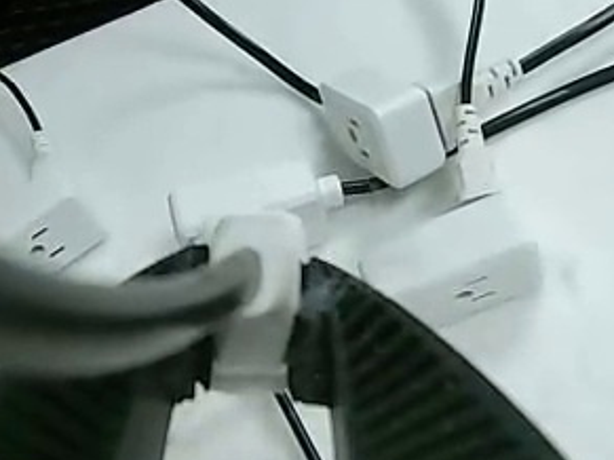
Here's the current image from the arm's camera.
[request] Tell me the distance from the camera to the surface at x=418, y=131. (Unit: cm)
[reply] roughly 29.5 cm
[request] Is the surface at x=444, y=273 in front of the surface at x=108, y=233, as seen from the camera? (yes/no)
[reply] yes
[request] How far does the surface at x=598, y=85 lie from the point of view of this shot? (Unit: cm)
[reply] roughly 32.1 cm
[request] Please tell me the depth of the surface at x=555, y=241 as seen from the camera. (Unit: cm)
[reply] roughly 29.4 cm
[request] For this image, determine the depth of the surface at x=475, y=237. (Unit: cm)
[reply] roughly 27.4 cm
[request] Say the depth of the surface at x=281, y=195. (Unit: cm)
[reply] roughly 30.7 cm
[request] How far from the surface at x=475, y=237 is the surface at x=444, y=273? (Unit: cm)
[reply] roughly 1.3 cm
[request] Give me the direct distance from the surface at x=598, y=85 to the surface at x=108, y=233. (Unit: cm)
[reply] roughly 18.3 cm
